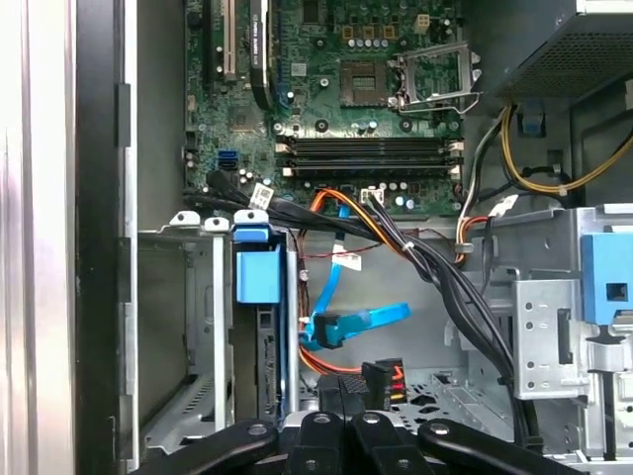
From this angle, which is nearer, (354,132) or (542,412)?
(542,412)

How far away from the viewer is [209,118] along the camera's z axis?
344 mm

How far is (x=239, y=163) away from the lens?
344 mm

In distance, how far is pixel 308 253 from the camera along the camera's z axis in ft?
0.981

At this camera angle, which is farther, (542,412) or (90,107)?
(542,412)

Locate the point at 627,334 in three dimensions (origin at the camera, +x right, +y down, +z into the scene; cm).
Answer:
(16.1, 4.8, 19.9)

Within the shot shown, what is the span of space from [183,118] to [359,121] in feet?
0.505

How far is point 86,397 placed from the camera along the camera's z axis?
182 mm

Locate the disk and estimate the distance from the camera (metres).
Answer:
[267, 367], 0.206 metres

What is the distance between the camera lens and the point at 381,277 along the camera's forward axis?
36.2 cm

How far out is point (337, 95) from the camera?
348mm

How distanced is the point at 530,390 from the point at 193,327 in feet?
0.879

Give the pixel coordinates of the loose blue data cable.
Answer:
[346, 325]

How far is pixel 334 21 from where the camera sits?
0.350 meters

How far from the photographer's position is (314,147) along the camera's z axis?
1.105ft

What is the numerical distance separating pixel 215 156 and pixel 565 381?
29.7 centimetres

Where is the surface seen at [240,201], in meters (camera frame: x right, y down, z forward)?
(-0.052, -0.029, 0.280)

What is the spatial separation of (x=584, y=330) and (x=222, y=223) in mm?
194

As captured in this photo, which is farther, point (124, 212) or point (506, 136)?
point (506, 136)
